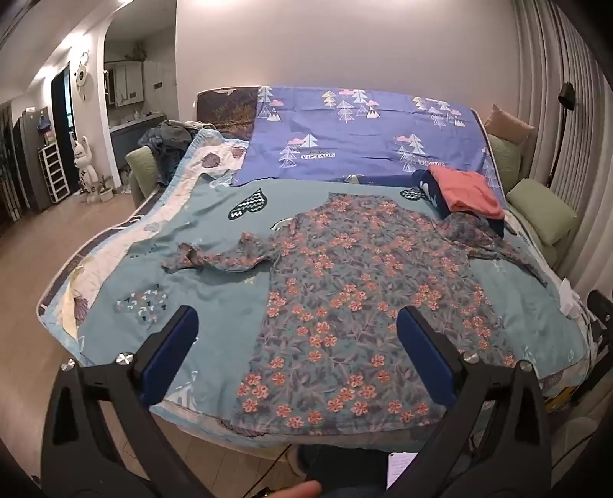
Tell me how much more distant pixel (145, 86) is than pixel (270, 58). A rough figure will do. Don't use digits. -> One hundred fifteen centimetres.
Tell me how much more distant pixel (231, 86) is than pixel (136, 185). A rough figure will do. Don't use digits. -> Twenty-six centimetres.
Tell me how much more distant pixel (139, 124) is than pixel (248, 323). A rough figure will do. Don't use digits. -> One hundred ninety-six centimetres.
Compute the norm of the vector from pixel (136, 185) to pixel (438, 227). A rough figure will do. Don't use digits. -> One hundred thirty-one centimetres.
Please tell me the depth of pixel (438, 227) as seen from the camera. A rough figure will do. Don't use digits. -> Fifty-one centimetres.
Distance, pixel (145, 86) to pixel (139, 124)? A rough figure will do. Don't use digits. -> Seventy-six centimetres.
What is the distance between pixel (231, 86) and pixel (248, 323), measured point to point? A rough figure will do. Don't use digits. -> One hundred forty-eight centimetres.
